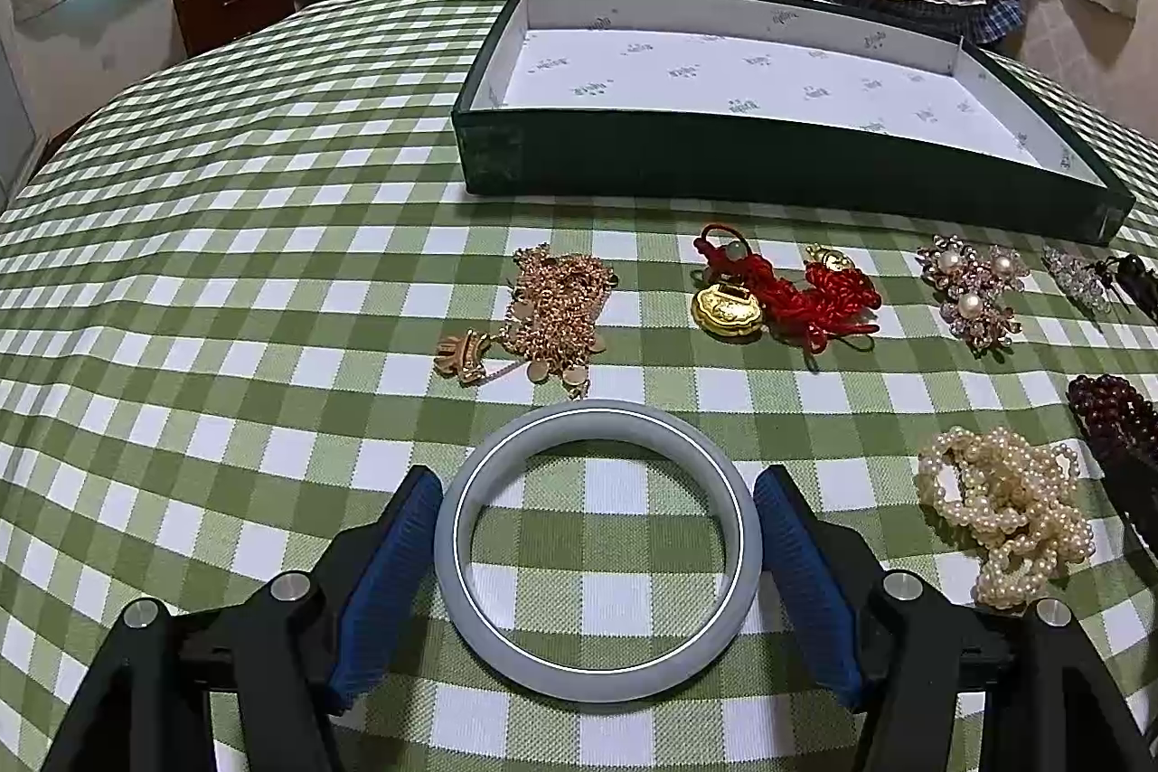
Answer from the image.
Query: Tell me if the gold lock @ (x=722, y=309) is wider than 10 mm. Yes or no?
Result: yes
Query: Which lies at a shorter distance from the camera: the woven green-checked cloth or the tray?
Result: the woven green-checked cloth
